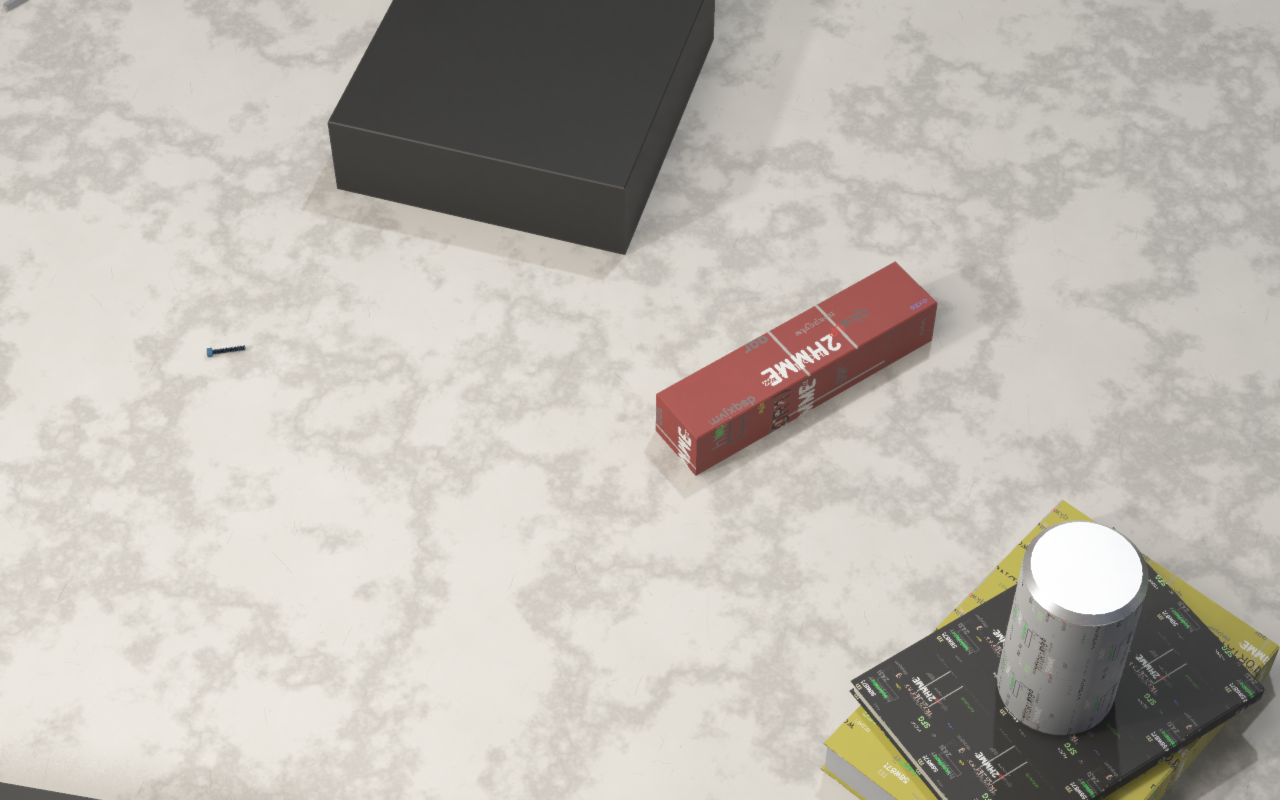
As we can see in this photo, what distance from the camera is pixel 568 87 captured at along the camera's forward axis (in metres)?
1.613

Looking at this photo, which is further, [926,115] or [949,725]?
[926,115]

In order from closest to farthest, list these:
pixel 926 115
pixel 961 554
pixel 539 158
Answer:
pixel 961 554 < pixel 539 158 < pixel 926 115

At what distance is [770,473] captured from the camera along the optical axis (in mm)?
1499

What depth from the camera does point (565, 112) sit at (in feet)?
5.244

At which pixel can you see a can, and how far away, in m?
(1071, 626), 1.246 m

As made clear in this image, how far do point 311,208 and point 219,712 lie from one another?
394 millimetres

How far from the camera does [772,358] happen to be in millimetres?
1504

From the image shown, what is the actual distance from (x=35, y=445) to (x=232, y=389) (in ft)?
0.418

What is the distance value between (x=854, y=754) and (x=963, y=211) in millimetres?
448

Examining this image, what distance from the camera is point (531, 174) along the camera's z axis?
157.3cm

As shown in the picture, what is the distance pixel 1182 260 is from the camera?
5.270 feet

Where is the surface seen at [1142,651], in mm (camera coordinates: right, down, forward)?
(287, 143, 1371)

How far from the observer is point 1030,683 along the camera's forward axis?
51.38 inches

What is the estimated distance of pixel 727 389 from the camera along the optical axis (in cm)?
148.9

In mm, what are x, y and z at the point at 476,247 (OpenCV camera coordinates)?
(-110, -102, 1614)

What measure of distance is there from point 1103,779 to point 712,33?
65.3cm

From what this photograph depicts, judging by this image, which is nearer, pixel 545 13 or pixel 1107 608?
pixel 1107 608
